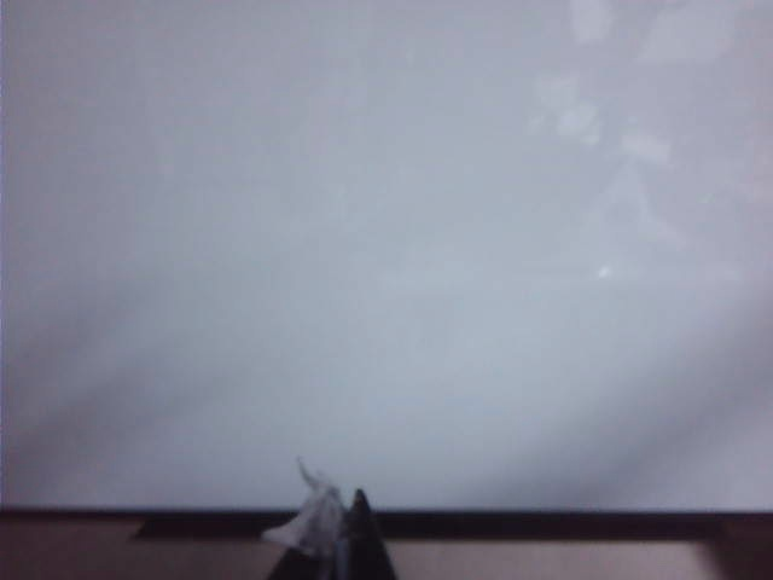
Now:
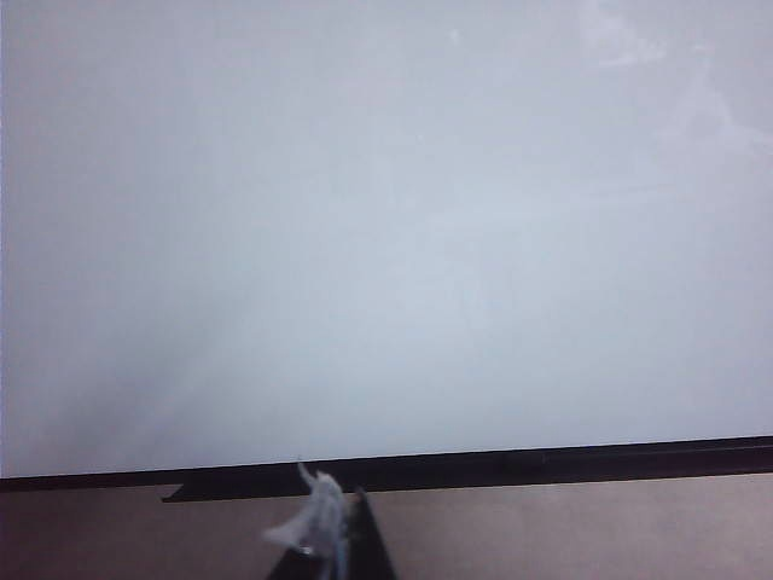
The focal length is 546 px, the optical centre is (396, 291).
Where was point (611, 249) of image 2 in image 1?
[523, 366]
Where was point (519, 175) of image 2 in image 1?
[458, 305]
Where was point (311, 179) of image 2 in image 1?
[290, 289]
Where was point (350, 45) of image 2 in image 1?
[335, 196]
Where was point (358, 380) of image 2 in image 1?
[310, 450]
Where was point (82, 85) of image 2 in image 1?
[99, 191]
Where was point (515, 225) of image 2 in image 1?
[451, 341]
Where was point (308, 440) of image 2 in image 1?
[260, 497]
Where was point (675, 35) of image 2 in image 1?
[580, 222]
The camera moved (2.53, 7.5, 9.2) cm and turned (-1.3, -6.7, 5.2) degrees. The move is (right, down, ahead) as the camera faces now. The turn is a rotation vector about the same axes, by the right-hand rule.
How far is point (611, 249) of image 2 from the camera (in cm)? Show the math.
In image 1: (523, 366)
Lens distortion: small
Without the rotation = (523, 366) rotated by (1.3, 6.7, -5.2) degrees = (598, 341)
Parallax in y = 341 - 249 = 92 px
Pixels from centre = 341 - 291 = 50 px
Depth = (focal length × move down - pixels from centre × move ahead) / parallax = (546 × 7.5 - 50 × 9.2) / 92 = (4095 - 460) / 92 = 3635 / 92 = 39.5 cm
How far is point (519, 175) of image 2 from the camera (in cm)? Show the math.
In image 1: (458, 305)
Lens distortion: small
Without the rotation = (458, 305) rotated by (1.3, 6.7, -5.2) degrees = (524, 284)
Parallax in y = 284 - 175 = 109 px
Pixels from centre = 284 - 291 = -7 px
Depth = (focal length × move down - pixels from centre × move ahead) / parallax = (546 × 7.5 - (-7) × 9.2) / 109 = (4095 - (-64.4)) / 109 = 4159.4 / 109 = 38.2 cm
